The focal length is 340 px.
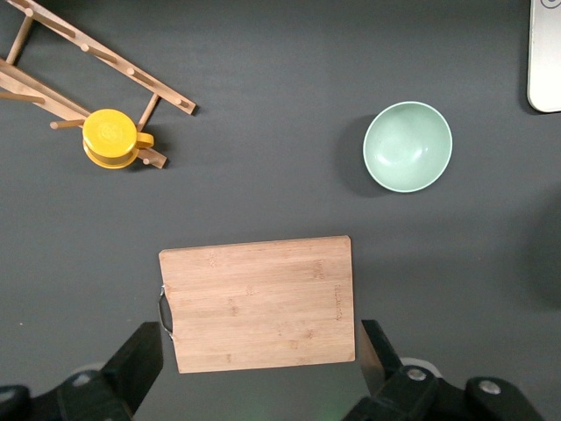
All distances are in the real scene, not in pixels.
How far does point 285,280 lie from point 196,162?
25.3cm

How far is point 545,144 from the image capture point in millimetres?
564

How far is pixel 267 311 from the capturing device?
2.002ft

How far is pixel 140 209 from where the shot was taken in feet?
1.92

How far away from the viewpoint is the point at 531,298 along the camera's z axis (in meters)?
0.62

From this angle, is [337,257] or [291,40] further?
[337,257]

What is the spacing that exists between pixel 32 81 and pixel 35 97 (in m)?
0.07

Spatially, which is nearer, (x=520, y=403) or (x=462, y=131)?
(x=520, y=403)

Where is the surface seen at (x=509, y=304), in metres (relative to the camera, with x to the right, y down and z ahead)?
(0.418, 0.167, 0.621)

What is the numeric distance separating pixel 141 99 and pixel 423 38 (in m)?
0.46

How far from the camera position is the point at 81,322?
628mm

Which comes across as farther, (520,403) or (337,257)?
(337,257)

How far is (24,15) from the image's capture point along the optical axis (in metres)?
0.52

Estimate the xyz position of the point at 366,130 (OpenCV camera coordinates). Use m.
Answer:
(0.138, -0.139, 0.560)

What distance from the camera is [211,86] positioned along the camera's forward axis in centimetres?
54.6

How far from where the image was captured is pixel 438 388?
3.96 inches

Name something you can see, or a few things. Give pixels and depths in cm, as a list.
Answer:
- board (258, 303): 60.7 cm

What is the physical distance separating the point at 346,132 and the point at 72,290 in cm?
56.5
